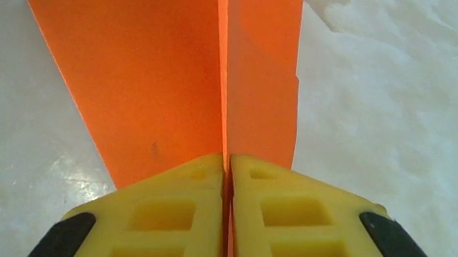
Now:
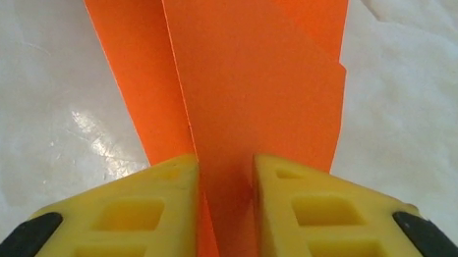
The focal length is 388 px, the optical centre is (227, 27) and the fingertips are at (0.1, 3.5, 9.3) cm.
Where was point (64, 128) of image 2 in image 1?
[20, 152]
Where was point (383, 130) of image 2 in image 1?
[338, 137]
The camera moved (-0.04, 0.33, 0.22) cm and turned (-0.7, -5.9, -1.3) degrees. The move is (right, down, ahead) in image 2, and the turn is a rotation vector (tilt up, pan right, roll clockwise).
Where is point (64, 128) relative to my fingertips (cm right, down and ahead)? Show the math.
Same point in image 1: (20, 152)
Lens distortion: small
Without the rotation = (20, 152) rotated by (0.7, 5.9, 1.3) degrees = (67, 137)
Shift in y = 137 − 128 = 9 px, too small to triangulate
Depth ≈ 11.4 cm
Right of the camera = (x − centre x) × depth / focal length = (64 − 227) × 11.4 / 388 = -4.8 cm
Down from the camera = (y − centre y) × depth / focal length = (128 − 27) × 11.4 / 388 = 3.0 cm
Offset = (right, down, depth) − fingertips = (-4.8, 3.0, 11.4) − (0.1, 3.5, 9.3) = (-4.9, -0.5, 2.1) cm
Between the fingers? no
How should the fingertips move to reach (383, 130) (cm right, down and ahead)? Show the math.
Same point in image 1: (338, 137)
Lens distortion: small
Without the rotation = (338, 137) rotated by (0.7, 5.9, 1.3) degrees = (380, 139)
Shift in y = 139 − 130 = 9 px, too small to triangulate
Depth ≈ 12.6 cm
Right of the camera = (x − centre x) × depth / focal length = (383 − 227) × 12.6 / 388 = 5.1 cm
Down from the camera = (y − centre y) × depth / focal length = (130 − 27) × 12.6 / 388 = 3.3 cm
Offset = (right, down, depth) − fingertips = (5.1, 3.3, 12.6) − (0.1, 3.5, 9.3) = (5.0, -0.2, 3.3) cm
Between the fingers? no
